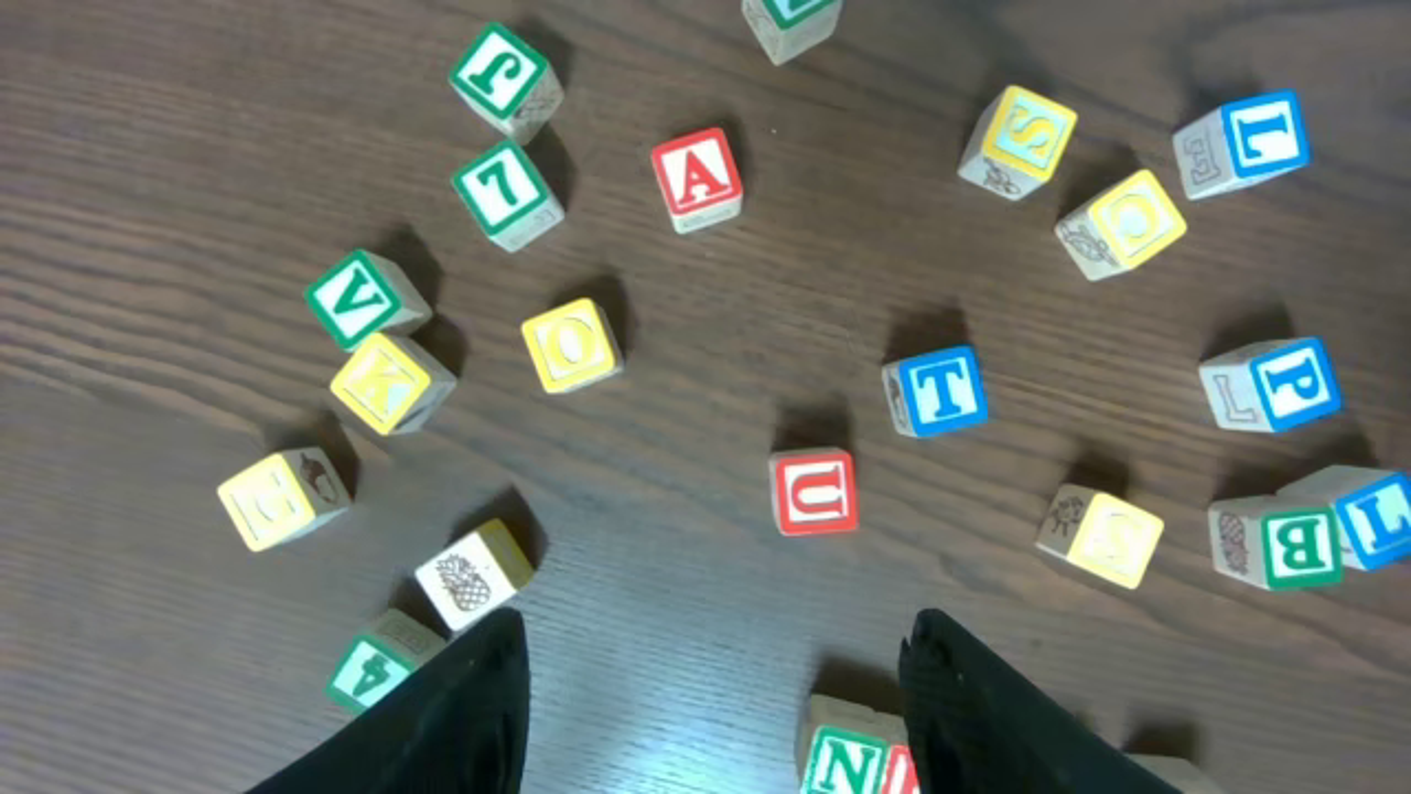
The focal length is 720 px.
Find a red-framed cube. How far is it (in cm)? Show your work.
Position in the image: (693, 162)
Endpoints: (661, 193), (735, 168)
Apparent size = √((735 - 661)² + (193 - 168)²) = 78 px
Actual size ≈ 3.0 cm
Distance = focal length · actual size / apparent size = 720 · 3.0 / 78 = 27.7 cm
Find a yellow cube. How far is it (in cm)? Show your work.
Position in the image: (576, 353)
Endpoints: (535, 361), (610, 331)
Apparent size = √((610 - 535)² + (361 - 331)²) = 81 px
Actual size ≈ 3.2 cm
Distance = focal length · actual size / apparent size = 720 · 3.2 / 81 = 28.4 cm
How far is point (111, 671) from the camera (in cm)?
31.2
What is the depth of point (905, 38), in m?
0.308
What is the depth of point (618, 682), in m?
0.310
